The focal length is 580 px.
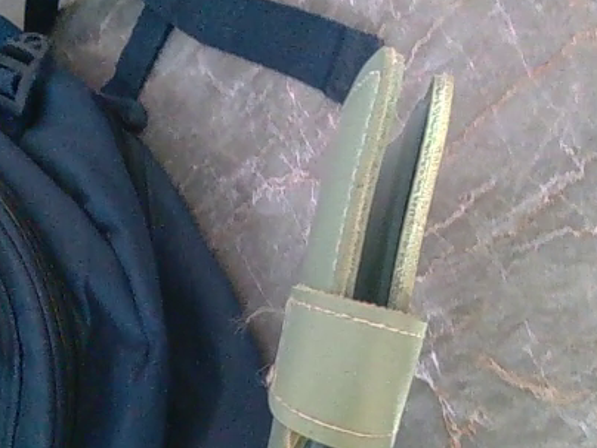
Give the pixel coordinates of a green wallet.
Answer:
(359, 293)

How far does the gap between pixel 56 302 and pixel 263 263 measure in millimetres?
78

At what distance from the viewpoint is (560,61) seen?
17.0 cm

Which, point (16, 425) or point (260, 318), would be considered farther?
point (260, 318)

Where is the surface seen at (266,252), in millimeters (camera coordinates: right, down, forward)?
(-13, 11, 227)

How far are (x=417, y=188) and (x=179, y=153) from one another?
18.9 centimetres

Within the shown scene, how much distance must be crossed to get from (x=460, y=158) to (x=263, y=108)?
0.088m

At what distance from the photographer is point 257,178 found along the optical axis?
235 millimetres

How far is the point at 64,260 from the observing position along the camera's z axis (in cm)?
19.6

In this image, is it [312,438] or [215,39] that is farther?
[215,39]

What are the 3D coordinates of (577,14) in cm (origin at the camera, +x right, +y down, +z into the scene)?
(7.9, -6.0, 17.0)

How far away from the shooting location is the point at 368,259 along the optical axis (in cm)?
9.9

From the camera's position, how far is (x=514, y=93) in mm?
177

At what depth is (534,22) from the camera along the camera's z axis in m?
0.177

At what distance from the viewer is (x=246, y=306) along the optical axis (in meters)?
0.229

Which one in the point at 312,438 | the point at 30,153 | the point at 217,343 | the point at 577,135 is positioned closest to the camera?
the point at 312,438

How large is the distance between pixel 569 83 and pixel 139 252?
14.5cm

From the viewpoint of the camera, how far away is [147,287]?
0.631 feet
